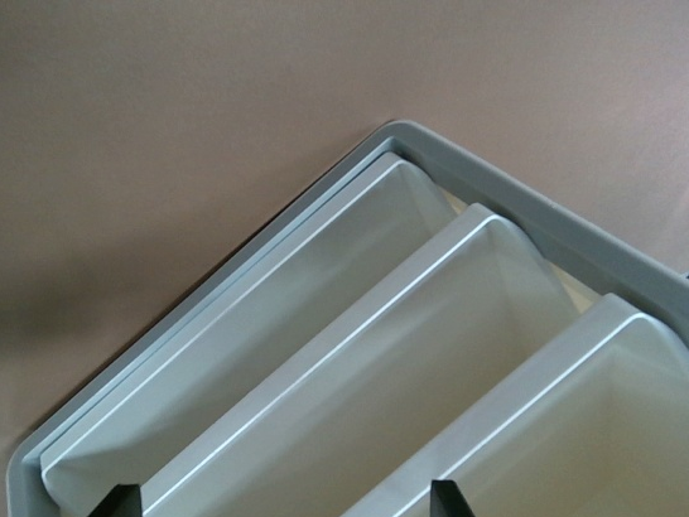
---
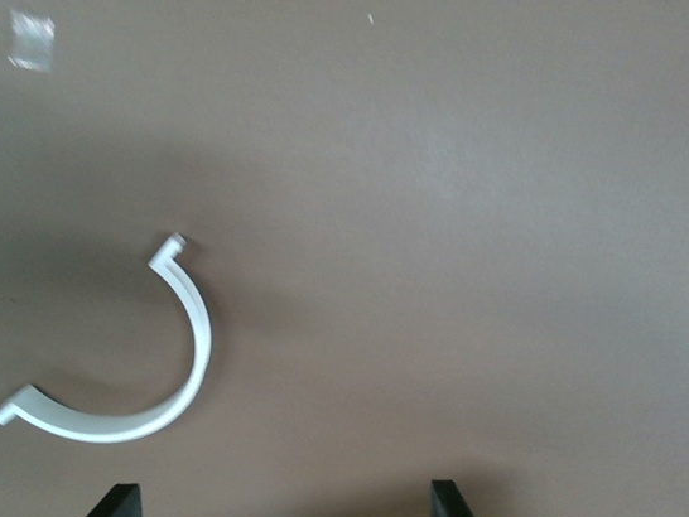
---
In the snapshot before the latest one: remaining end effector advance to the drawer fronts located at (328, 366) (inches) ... 1.8
